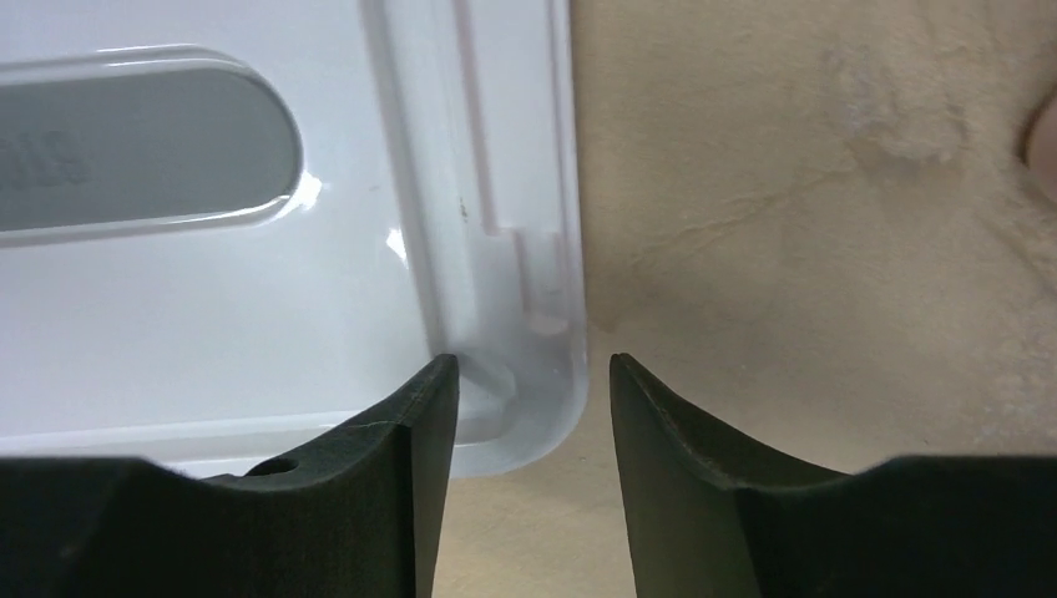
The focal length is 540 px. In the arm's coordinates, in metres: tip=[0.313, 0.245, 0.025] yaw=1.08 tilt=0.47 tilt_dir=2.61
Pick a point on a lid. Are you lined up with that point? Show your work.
Lid: pixel (292, 217)
Where the gripper would land: (532, 344)
Offset right in the image ≈ -0.063 m
Offset up in the image ≈ 0.039 m
Image right, in the arm's axes = (cos(yaw), sin(yaw)) = (cos(1.08), sin(1.08)) = (0.471, 0.882)
Image up, in the arm's axes = (-sin(yaw), cos(yaw)) = (-0.882, 0.471)
Move = offset right × image right + offset up × image up = -0.063 × (0.471, 0.882) + 0.039 × (-0.882, 0.471) = (-0.064, -0.037) m
Goal = tip + move = (0.313, 0.245) + (-0.064, -0.037) = (0.249, 0.208) m
Distance to move = √((-0.064)² + (-0.037)²) = 0.074 m
Lined up (within 0.02 m)? 0.074 ≥ 0.02, so no
